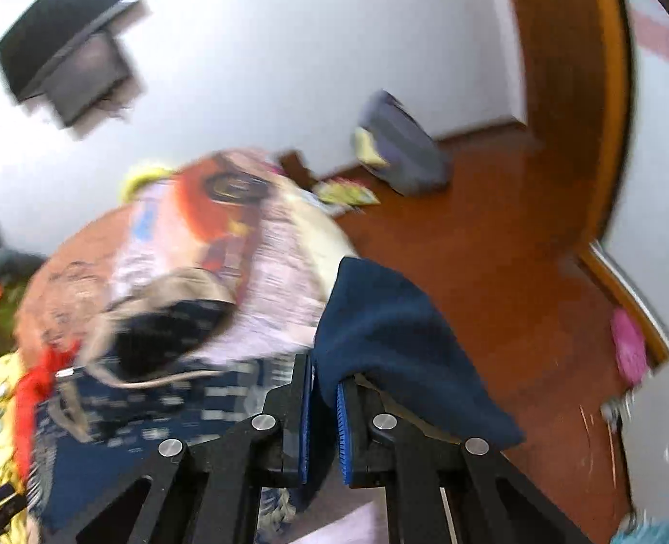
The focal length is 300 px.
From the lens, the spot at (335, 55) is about 107 centimeters away.
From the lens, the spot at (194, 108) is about 105 centimeters away.
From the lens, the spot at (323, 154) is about 139 centimeters away.
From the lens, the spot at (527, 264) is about 90 centimeters away.
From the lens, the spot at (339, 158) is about 143 centimeters away.
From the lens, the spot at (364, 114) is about 130 centimeters away.
